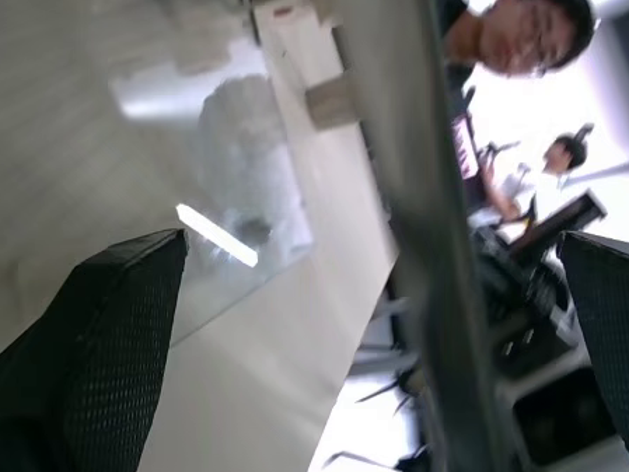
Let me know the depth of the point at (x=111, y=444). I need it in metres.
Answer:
About 0.069 m.
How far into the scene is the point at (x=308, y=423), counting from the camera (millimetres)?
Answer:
That's 284 mm.
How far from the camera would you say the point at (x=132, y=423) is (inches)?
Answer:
Roughly 3.0 in.
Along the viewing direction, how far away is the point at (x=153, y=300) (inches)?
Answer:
Estimated at 3.3 in.
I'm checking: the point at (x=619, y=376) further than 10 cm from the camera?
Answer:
no
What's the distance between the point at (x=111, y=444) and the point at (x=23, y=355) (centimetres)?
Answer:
Roughly 1.6 cm in a straight line.
